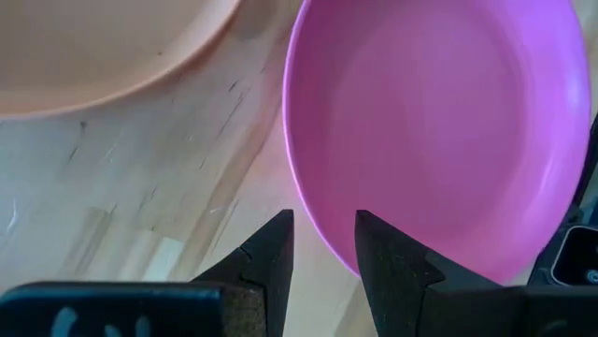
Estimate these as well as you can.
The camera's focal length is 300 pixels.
### Could you tell me how far apart pixel (23, 197) and pixel (382, 169) really are, in centimeters? Digits only.
15.9

### please estimate depth for pixel (23, 197)
(Unit: centimeters) Digits only.
11.5

### How far is pixel (382, 169) from me, looking through this camera, in centimeters? Digits only.
16.5

### For this image, determine the depth of pixel (409, 285). (Unit: centimeters) Digits only.
6.6

